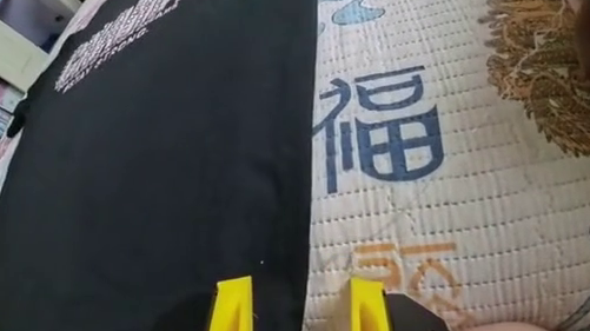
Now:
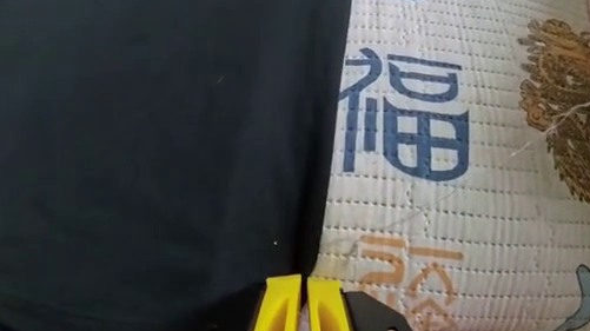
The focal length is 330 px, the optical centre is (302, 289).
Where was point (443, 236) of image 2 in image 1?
[431, 230]
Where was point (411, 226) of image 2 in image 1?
[397, 228]
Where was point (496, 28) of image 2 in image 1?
[454, 18]
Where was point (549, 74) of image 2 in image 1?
[516, 41]
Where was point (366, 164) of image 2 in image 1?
[347, 182]
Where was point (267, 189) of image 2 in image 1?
[263, 224]
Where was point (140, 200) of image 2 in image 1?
[168, 253]
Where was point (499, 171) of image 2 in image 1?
[477, 152]
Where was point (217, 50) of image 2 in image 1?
[211, 118]
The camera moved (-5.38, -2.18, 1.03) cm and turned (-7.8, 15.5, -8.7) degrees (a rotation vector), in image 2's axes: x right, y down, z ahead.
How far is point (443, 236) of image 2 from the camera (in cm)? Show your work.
Same point in image 1: (431, 230)
Lens distortion: too large to triangulate
Depth by eye ≈ 19.0 cm
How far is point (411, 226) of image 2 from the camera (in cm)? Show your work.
Same point in image 1: (397, 228)
Lens distortion: small
With the camera's turn undone = (397, 228) rotated by (7.8, -15.5, 8.7) degrees = (318, 192)
Shift in x = 318 − 411 = -93 px
Pixels from centre = 318 − 302 = 16 px
Depth = (focal length × move right − pixels from centre × move ahead) / shift = (330 × (-5.38) − 16 × 1.03) / (-93) = (-1775.4 − 16.48) / (-93) = -1791.88 / (-93) = 19.3 cm
